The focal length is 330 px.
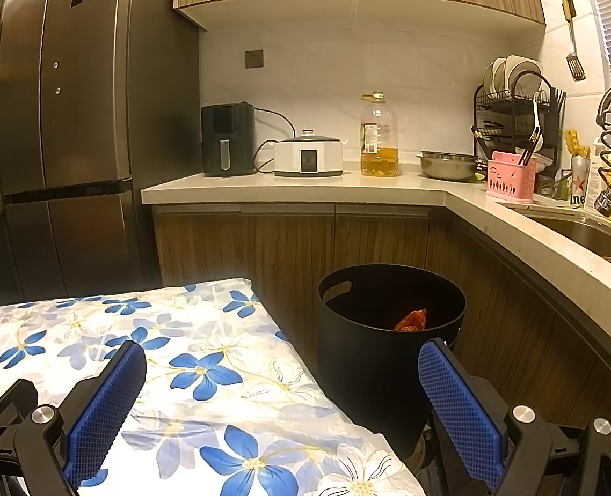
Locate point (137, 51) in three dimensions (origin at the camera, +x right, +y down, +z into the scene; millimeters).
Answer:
(-550, -668, 866)

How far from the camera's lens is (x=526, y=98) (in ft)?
3.117

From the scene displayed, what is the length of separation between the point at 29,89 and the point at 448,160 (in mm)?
1658

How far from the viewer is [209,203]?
1.032m

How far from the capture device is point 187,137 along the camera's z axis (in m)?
1.352

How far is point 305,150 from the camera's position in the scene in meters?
1.179

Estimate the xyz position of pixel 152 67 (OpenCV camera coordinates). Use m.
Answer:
(-0.542, -0.662, 0.984)

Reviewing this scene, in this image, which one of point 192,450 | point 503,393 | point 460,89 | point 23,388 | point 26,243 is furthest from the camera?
point 460,89

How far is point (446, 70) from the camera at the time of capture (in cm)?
131.1

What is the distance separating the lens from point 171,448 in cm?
27.4

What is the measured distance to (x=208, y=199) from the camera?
1014mm

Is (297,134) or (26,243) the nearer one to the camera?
(26,243)

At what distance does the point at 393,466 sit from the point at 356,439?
0.171ft

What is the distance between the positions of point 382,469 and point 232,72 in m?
1.610

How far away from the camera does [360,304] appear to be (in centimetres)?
59.0

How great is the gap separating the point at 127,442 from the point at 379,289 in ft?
1.538

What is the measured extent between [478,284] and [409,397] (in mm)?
435

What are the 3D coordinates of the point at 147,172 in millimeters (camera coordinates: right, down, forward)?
(-552, -268, 1054)

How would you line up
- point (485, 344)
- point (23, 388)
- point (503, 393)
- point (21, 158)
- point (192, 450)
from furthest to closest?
point (21, 158) → point (485, 344) → point (503, 393) → point (192, 450) → point (23, 388)

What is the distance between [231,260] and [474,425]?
41.47 inches

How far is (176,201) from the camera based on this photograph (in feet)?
3.350

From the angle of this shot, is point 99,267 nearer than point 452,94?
Yes

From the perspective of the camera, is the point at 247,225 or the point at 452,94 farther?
the point at 452,94
